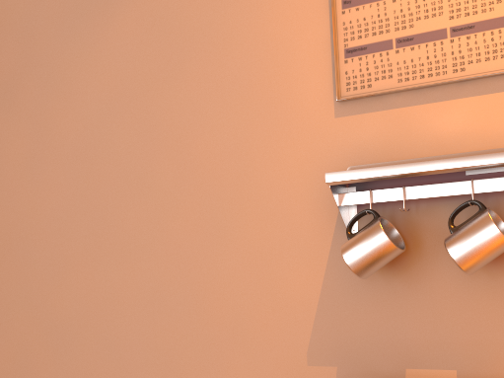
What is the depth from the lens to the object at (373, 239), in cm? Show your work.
Edge pixels: (345, 262), (393, 225)
Real size parallel to the image plane ≈ 9.6 cm
Apparent size = √((393 − 345)² + (262 − 225)²) = 61 px
Focal length ≈ 870 px
Distance from the camera = focal length × real size / apparent size = 870 × 9.6 / 61 = 136.9 cm
